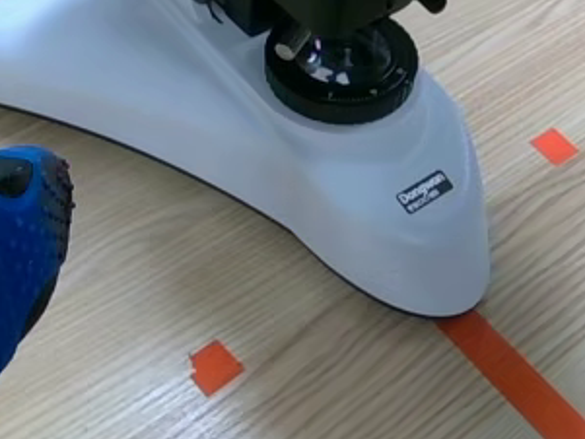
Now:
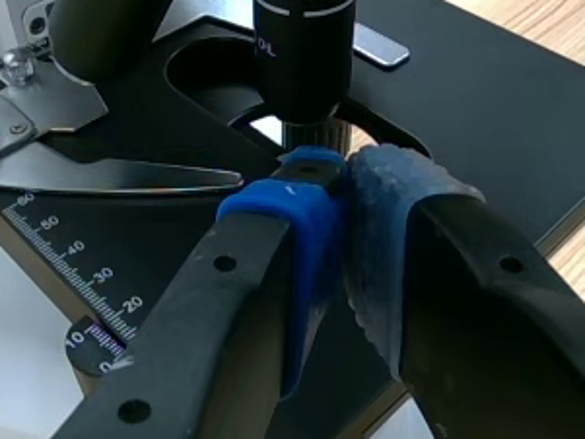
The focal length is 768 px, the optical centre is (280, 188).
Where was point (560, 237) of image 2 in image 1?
out of view
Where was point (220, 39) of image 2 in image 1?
out of view
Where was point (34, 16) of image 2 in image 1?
out of view
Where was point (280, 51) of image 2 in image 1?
out of view
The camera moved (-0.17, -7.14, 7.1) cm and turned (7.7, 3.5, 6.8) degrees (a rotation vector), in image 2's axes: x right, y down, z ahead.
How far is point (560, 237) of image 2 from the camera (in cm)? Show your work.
Same point in image 1: out of view, so can't triangulate
Depth by eye ≈ 16.6 cm
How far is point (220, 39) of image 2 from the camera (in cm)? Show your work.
Same point in image 1: out of view, so can't triangulate
Depth by eye ≈ 21.2 cm
